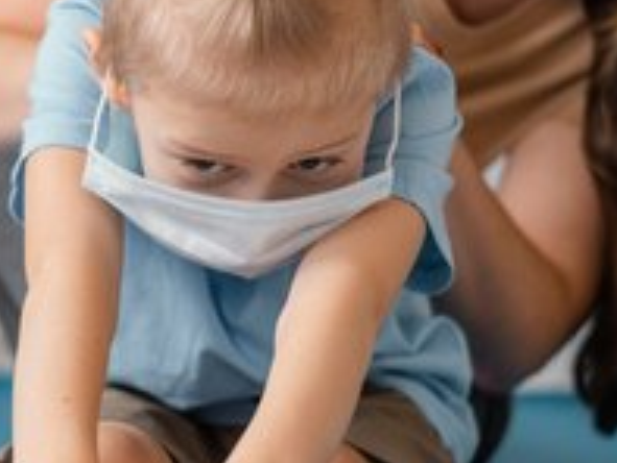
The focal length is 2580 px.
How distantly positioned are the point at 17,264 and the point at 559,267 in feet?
1.36

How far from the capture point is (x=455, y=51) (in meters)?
1.84

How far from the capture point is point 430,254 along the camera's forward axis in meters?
1.50

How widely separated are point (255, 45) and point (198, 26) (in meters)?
0.03

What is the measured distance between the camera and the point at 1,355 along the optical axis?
3.05 m

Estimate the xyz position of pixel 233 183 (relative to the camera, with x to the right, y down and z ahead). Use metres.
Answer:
(-0.04, -0.02, 1.31)

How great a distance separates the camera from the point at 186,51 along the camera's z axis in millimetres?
1247

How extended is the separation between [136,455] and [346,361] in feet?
0.55

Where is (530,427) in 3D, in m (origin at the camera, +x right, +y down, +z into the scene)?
(0.20, 0.17, 2.32)

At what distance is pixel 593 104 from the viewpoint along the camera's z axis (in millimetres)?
1834

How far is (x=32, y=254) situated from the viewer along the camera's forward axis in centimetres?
136

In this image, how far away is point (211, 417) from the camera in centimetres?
154

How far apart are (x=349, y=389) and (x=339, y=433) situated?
0.02 meters

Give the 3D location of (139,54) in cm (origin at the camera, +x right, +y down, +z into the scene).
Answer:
(-8, -9, 128)

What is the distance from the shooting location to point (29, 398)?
4.12 feet

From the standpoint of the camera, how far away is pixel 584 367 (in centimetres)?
190

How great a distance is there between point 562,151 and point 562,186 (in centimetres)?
3

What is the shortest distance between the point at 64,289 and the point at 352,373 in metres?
0.15
